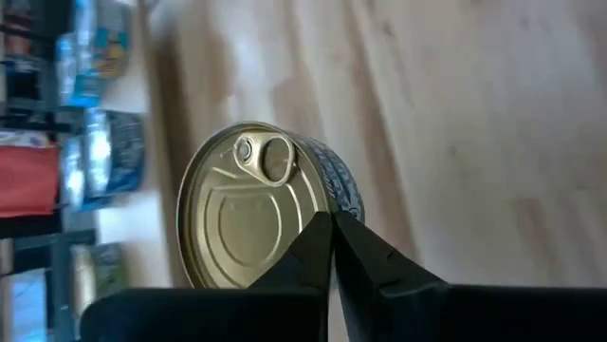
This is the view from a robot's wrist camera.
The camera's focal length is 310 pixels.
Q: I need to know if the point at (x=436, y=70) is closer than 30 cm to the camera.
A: yes
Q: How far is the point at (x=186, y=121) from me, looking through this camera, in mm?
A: Estimated at 328 mm.
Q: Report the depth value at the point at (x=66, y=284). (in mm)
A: Around 2250 mm.
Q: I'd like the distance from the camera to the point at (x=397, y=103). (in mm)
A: Roughly 168 mm from the viewpoint.
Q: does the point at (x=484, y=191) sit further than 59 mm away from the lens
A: yes
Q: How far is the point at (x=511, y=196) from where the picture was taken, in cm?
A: 13.3 cm or so.
